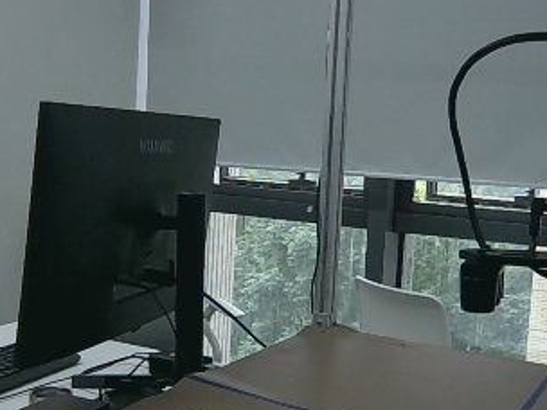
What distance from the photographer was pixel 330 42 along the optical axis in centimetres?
136.2

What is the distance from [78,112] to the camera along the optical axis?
3.360 ft

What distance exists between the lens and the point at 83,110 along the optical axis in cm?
103.2

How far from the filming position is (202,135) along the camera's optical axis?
1381 mm

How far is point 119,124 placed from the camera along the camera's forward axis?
3.678 feet

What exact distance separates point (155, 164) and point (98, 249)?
0.589 ft

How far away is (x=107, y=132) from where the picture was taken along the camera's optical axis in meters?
1.09

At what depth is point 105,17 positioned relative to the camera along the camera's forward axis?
9.218ft

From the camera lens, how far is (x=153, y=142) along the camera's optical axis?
3.990 ft

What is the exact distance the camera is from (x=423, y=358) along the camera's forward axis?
1231 mm

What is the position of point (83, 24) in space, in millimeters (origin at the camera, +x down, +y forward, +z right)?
(-581, 2717, -608)

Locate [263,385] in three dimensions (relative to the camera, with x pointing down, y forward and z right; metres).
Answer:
(0.230, 1.063, -0.012)

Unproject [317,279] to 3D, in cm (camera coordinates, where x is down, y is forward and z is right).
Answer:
(12.5, 139.2, 7.4)
